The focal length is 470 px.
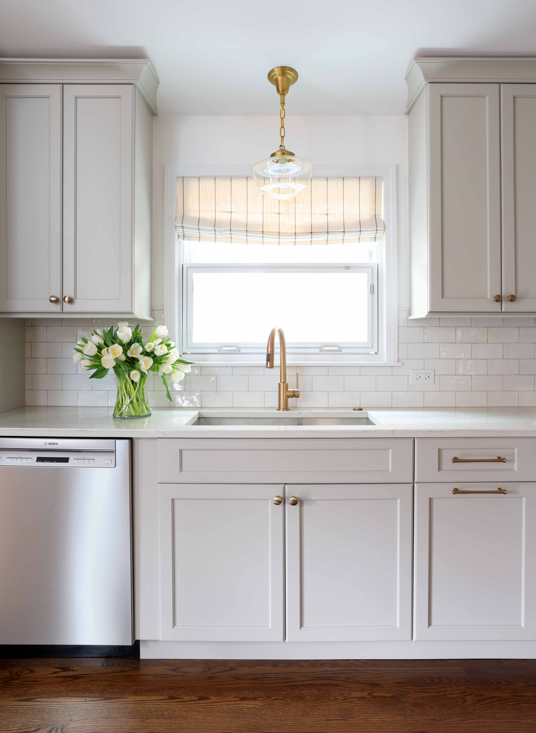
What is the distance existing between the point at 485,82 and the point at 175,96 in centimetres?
150

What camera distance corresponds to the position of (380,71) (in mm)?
2207

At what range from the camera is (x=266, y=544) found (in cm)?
186

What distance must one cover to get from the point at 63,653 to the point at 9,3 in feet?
8.60

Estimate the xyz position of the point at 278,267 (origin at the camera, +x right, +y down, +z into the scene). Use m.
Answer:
(0.06, -0.54, 2.55)

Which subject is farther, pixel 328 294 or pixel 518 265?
pixel 328 294

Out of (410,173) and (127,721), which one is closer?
(127,721)

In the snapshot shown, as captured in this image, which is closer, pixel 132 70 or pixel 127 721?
pixel 127 721

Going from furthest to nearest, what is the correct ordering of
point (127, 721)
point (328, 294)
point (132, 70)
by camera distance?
point (328, 294) > point (132, 70) > point (127, 721)

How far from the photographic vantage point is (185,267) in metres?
2.56

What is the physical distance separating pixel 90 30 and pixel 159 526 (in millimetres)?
2077

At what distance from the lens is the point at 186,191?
2.54 metres

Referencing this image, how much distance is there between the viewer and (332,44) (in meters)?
2.01

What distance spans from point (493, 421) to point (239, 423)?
3.87 feet

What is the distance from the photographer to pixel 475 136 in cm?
217

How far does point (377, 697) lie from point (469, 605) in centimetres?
50

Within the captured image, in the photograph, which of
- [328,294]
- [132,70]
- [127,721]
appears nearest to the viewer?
[127,721]

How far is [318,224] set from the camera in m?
2.53

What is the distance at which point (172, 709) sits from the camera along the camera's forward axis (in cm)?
167

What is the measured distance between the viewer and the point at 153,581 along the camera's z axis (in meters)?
1.87

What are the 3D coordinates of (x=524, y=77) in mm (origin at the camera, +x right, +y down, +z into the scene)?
(1178, -1330, 2150)

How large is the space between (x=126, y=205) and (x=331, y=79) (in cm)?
115

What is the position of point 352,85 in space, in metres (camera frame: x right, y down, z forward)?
(0.41, -1.38, 2.30)
